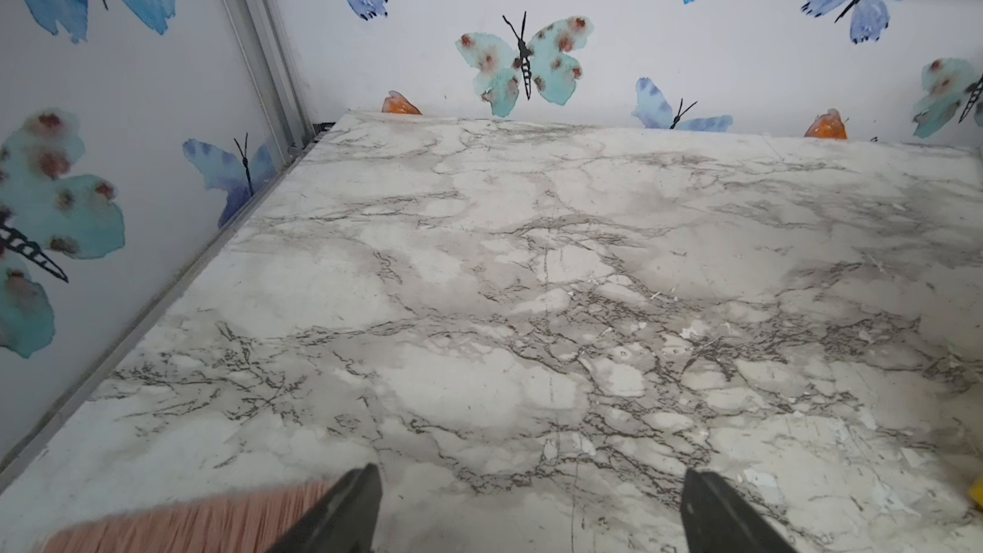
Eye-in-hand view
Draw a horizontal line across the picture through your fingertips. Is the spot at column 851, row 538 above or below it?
below

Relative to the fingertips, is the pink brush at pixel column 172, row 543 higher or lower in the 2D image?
lower

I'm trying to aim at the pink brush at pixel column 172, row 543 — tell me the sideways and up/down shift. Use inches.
5.8 inches left, then 3.3 inches down

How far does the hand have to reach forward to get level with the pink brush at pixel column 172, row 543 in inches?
around 1.3 inches

